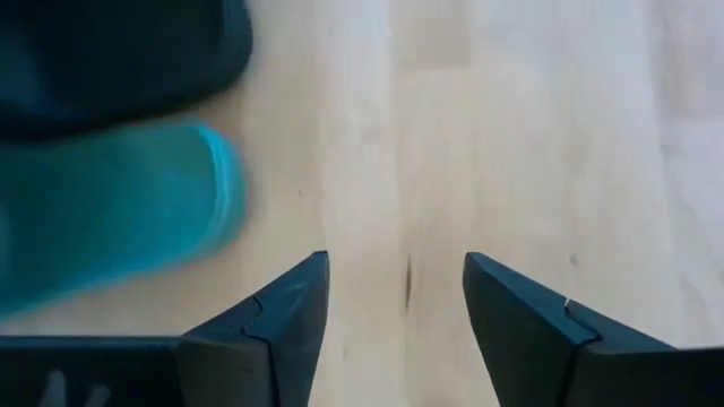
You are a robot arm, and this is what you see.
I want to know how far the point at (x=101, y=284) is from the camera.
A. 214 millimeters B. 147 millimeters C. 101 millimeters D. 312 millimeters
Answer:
A
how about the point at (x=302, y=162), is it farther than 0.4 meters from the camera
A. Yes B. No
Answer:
B
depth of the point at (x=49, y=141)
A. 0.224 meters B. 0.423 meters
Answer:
A
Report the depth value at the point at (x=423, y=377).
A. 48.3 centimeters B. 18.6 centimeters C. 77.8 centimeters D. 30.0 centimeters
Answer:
B
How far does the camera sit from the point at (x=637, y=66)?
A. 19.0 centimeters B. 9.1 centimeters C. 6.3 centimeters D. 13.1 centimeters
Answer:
A
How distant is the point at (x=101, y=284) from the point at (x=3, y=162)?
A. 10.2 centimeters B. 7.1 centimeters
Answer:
A
